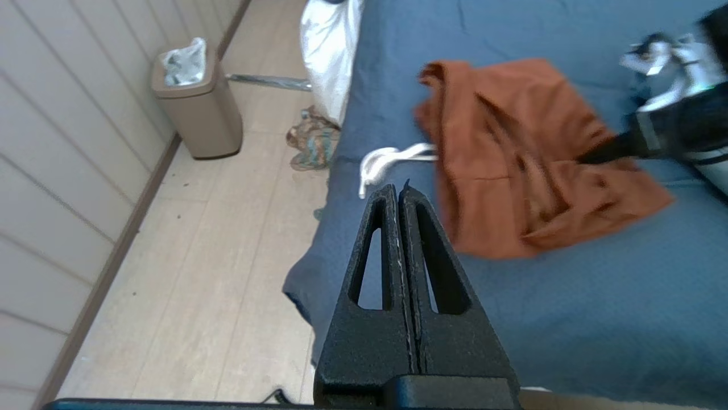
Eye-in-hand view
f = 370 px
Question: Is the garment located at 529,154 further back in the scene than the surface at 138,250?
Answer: no

